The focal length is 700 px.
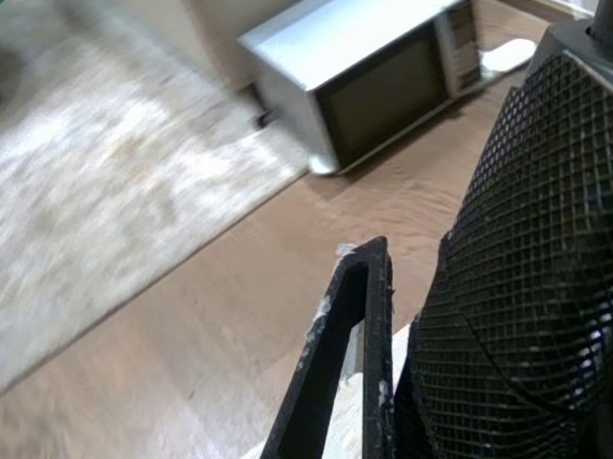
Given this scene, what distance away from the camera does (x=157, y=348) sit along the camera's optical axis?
5.280 ft

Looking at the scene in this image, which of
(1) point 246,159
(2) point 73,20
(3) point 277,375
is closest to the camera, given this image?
(3) point 277,375

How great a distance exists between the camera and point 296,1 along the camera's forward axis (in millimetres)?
1859

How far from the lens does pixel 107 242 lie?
6.303 feet

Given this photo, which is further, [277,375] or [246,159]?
[246,159]

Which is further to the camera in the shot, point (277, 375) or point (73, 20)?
point (73, 20)

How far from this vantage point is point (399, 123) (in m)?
1.797

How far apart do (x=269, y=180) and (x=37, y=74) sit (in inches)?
48.31

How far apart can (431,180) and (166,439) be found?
859mm

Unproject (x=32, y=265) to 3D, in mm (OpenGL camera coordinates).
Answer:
(-718, -101, -1947)

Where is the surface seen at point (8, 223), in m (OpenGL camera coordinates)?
(-0.840, 0.010, -2.110)

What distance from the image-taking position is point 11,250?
79.48 inches

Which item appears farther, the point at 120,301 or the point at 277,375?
the point at 120,301

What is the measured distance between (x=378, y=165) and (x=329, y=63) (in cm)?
30.4

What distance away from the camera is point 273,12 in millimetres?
1845

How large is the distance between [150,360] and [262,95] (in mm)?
810

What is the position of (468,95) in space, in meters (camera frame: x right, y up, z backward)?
(0.445, 0.363, -1.886)

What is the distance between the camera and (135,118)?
2.303 metres

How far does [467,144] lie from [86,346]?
1.049m

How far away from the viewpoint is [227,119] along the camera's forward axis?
7.088ft

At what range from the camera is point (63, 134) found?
7.750ft

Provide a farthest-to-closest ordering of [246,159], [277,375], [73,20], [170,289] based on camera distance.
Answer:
[73,20] → [246,159] → [170,289] → [277,375]

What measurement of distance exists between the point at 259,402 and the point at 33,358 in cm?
61.1
